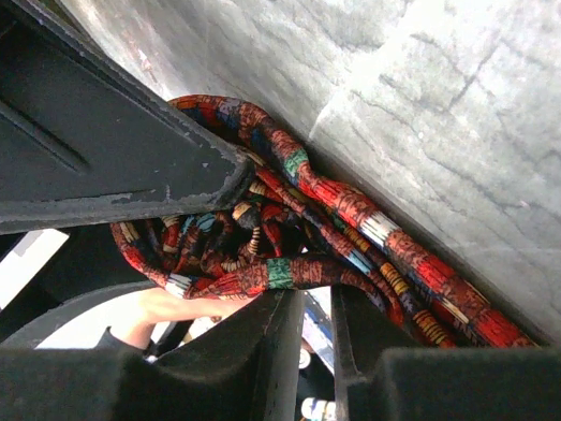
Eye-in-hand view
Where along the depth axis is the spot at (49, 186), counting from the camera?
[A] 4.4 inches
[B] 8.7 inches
A
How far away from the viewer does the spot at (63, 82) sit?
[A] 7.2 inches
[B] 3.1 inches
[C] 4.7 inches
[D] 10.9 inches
C
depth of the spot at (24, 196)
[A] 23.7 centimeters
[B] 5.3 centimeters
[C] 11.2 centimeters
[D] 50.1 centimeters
C
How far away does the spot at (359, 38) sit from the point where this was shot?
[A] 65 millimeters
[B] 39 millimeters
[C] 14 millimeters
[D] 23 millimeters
A
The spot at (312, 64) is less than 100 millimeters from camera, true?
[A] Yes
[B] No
A
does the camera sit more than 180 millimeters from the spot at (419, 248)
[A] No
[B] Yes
A
